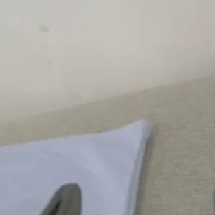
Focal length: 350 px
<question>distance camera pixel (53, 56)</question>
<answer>Maybe 49.2 centimeters.</answer>
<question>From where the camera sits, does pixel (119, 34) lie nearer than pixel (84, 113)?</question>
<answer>No</answer>
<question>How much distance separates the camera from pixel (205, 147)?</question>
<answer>Estimated at 27.3 centimeters.</answer>
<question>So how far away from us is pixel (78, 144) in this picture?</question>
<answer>I'd say 33.2 centimeters.</answer>
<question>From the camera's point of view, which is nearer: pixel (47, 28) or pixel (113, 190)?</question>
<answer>pixel (113, 190)</answer>
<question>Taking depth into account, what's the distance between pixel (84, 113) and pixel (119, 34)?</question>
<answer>My estimate is 13.8 centimeters.</answer>
